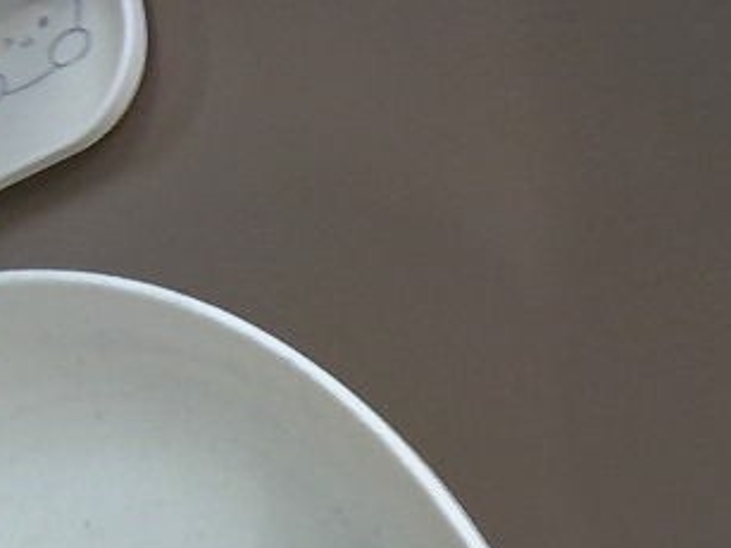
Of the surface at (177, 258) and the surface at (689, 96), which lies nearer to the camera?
the surface at (689, 96)
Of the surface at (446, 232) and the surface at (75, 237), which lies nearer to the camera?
the surface at (446, 232)
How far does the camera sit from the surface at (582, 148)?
approx. 28.1 cm
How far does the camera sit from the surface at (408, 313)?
approx. 30.2 cm
